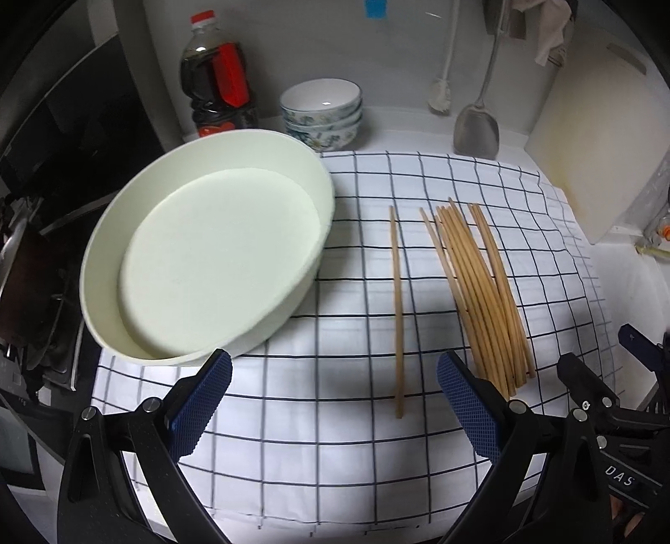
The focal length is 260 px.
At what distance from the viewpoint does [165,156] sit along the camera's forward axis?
0.259 m

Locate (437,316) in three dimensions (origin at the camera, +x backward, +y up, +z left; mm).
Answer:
(-238, -36, -101)

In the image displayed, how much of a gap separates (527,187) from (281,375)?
45.3 centimetres

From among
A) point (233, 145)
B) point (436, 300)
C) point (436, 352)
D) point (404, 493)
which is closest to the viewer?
point (404, 493)

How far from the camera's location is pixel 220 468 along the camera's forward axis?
165 mm

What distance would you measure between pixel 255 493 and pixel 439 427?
172 millimetres

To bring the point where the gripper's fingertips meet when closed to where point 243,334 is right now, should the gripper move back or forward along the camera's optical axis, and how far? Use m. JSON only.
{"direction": "forward", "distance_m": 0.022}

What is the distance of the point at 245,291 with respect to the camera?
0.741 feet

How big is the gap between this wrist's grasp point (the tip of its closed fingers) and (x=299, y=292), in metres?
0.072

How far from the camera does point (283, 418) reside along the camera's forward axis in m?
0.193

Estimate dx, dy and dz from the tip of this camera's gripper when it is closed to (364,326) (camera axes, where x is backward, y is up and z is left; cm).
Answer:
(-10.4, -0.8, -2.7)

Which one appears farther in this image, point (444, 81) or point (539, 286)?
point (444, 81)

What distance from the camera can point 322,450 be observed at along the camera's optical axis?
0.588 feet

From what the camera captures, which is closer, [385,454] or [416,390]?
[385,454]

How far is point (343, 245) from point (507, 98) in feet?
1.506

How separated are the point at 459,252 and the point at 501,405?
0.235 meters

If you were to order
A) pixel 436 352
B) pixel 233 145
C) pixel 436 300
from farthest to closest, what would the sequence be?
pixel 233 145
pixel 436 300
pixel 436 352

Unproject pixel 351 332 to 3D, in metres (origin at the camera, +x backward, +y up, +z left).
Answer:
(-0.232, -0.048, -0.015)

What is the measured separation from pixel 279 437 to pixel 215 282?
155 millimetres

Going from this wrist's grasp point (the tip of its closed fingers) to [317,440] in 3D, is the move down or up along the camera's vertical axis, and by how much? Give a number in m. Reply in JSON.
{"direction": "down", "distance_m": 0.098}

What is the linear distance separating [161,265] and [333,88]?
336 mm

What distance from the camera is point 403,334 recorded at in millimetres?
230

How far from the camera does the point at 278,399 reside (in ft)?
0.661

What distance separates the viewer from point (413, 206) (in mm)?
306

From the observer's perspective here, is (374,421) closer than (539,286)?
Yes

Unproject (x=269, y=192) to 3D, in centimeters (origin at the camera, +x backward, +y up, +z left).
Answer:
(-28.7, 10.4, 7.9)

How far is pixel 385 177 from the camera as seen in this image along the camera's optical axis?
32.0 cm
